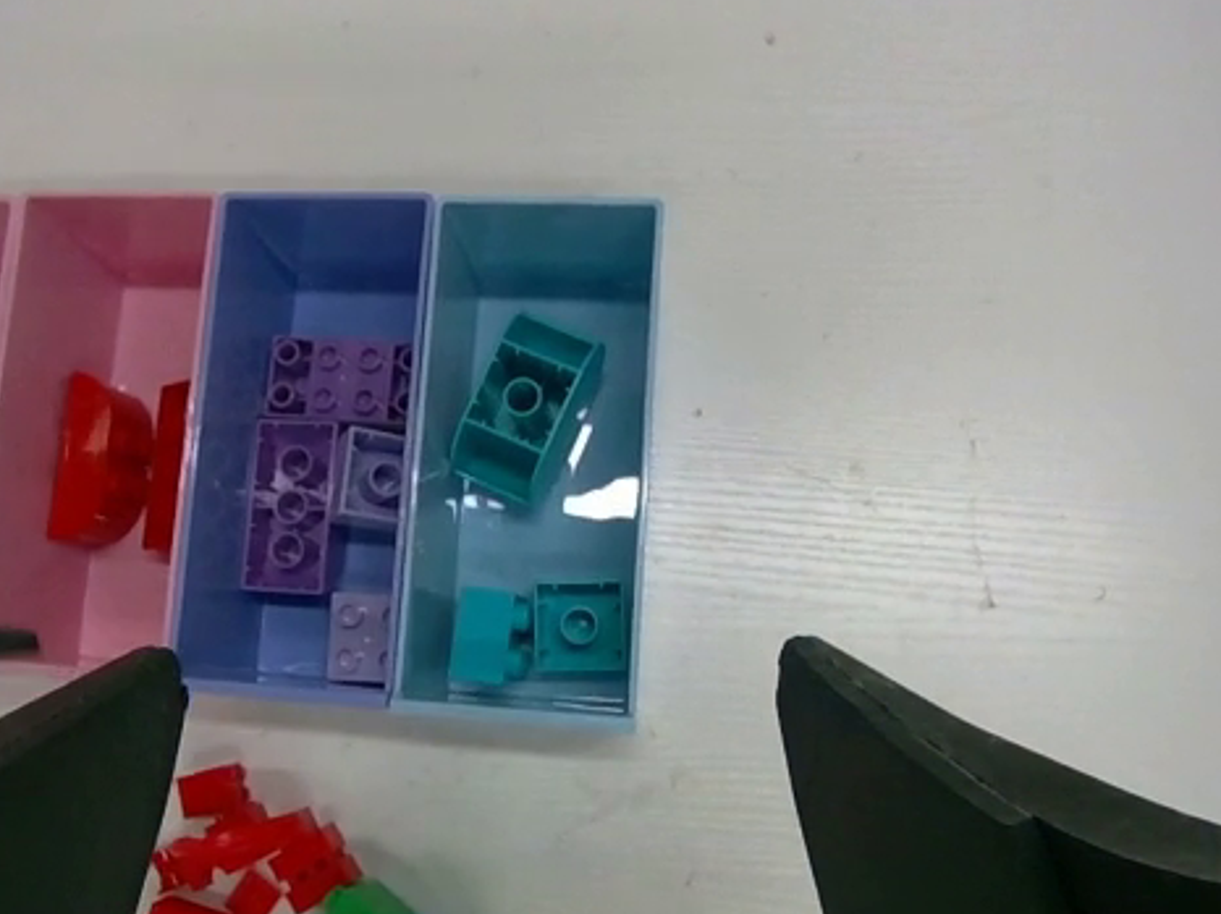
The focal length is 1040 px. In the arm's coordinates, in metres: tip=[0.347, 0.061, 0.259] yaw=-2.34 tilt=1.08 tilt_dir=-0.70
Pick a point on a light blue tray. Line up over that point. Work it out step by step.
Light blue tray: at (548, 263)
Where the gripper would land: (570, 705)
Error right in the picture ≈ -0.007 m
Error up in the picture ≈ 0.159 m
Picture right, in the arm's axes = (cos(yaw), sin(yaw)) = (cos(-2.34), sin(-2.34)) = (-0.696, -0.718)
Picture up, in the arm's axes = (-sin(yaw), cos(yaw)) = (0.718, -0.696)
Move = error right × picture right + error up × picture up = -0.007 × (-0.696, -0.718) + 0.159 × (0.718, -0.696) = (0.119, -0.106) m
New position = tip + move = (0.347, 0.061) + (0.119, -0.106) = (0.466, -0.045) m
Distance to move = √(0.119² + (-0.106)²) = 0.159 m
Lined up already (within 0.02 m)? 0.159 ≥ 0.02, so no
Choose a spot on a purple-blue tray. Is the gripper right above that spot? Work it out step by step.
Purple-blue tray: at (313, 263)
Where the gripper would land: (570, 705)
Error right in the picture ≈ -0.098 m
Error up in the picture ≈ 0.168 m
Picture right, in the arm's axes = (cos(yaw), sin(yaw)) = (cos(-2.34), sin(-2.34)) = (-0.696, -0.718)
Picture up, in the arm's axes = (-sin(yaw), cos(yaw)) = (0.718, -0.696)
Move = error right × picture right + error up × picture up = -0.098 × (-0.696, -0.718) + 0.168 × (0.718, -0.696) = (0.189, -0.047) m
New position = tip + move = (0.347, 0.061) + (0.189, -0.047) = (0.536, 0.014) m
Distance to move = √(0.189² + (-0.047)²) = 0.195 m
Lined up (within 0.02 m)? 0.195 ≥ 0.02, so no
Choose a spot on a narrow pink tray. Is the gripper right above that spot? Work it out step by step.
Narrow pink tray: at (103, 315)
Where the gripper would land: (570, 705)
Error right in the picture ≈ -0.186 m
Error up in the picture ≈ 0.157 m
Picture right, in the arm's axes = (cos(yaw), sin(yaw)) = (cos(-2.34), sin(-2.34)) = (-0.696, -0.718)
Picture up, in the arm's axes = (-sin(yaw), cos(yaw)) = (0.718, -0.696)
Move = error right × picture right + error up × picture up = -0.186 × (-0.696, -0.718) + 0.157 × (0.718, -0.696) = (0.242, 0.024) m
New position = tip + move = (0.347, 0.061) + (0.242, 0.024) = (0.589, 0.085) m
Distance to move = √(0.242² + 0.024²) = 0.243 m
Lined up (within 0.02 m)? 0.243 ≥ 0.02, so no
